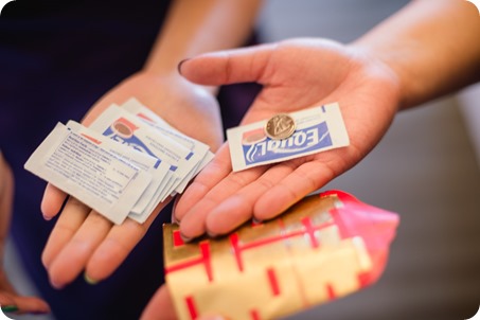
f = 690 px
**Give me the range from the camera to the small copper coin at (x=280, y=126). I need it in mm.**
398 mm

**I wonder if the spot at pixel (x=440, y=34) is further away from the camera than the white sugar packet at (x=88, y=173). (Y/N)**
Y

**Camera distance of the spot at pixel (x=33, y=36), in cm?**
48.6 cm

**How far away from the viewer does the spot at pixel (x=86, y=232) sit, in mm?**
357 mm

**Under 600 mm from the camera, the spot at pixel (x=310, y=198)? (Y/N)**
Y

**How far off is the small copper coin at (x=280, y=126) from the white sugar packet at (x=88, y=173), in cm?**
11.1 cm

